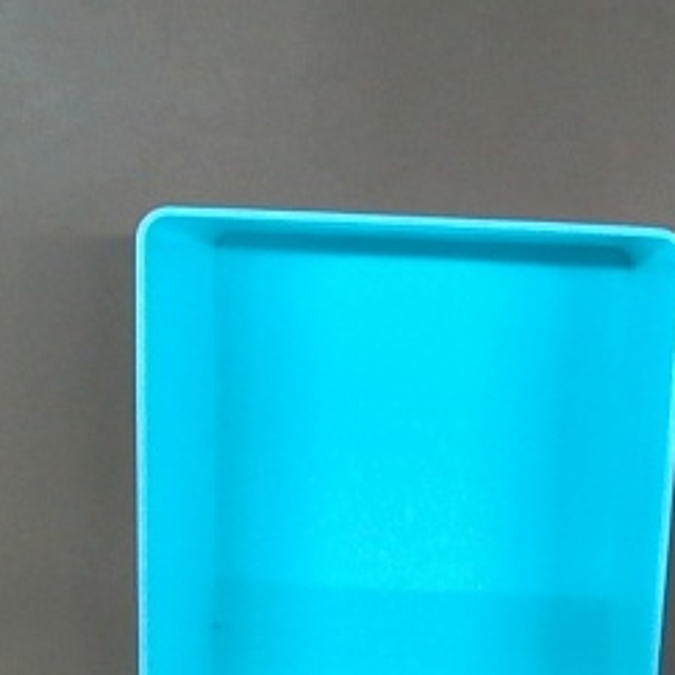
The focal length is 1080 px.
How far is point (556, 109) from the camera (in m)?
0.538
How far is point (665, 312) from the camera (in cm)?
48.0
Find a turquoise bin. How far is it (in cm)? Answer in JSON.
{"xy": [406, 418], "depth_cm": 55.9}
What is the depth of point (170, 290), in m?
0.489
